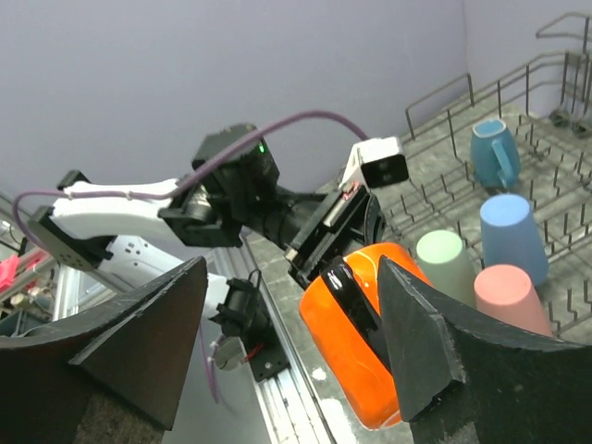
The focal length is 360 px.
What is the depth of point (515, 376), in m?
0.050
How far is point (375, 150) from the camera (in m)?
0.340
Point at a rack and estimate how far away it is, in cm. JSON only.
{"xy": [442, 196], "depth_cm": 75.8}
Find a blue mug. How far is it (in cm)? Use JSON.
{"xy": [494, 152], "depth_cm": 61.7}
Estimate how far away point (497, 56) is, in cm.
81.8
